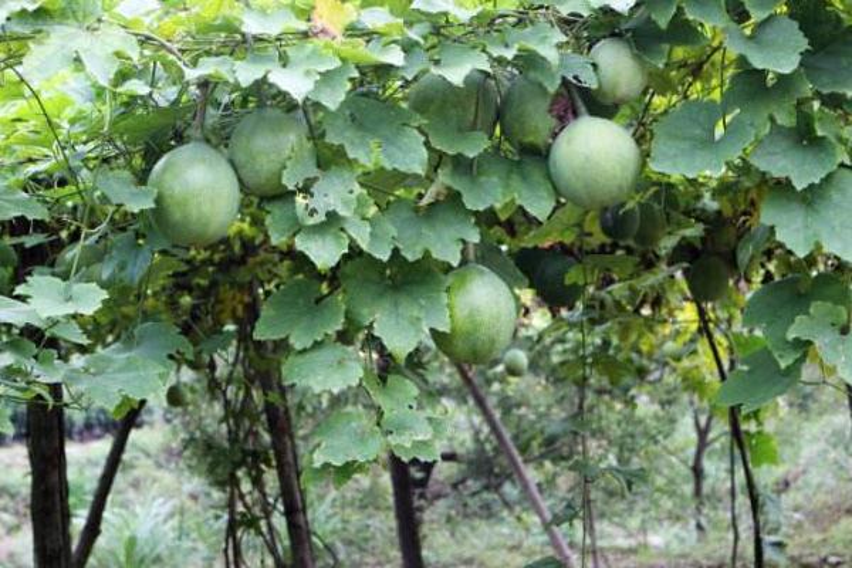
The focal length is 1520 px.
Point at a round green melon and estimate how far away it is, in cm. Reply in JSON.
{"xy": [195, 195], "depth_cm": 270.1}
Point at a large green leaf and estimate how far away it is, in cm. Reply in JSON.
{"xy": [396, 301], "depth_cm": 280.2}
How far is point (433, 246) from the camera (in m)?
2.790
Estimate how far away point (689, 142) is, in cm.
282.4
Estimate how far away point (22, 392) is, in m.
2.860
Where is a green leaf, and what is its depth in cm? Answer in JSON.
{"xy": [503, 183], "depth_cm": 285.6}
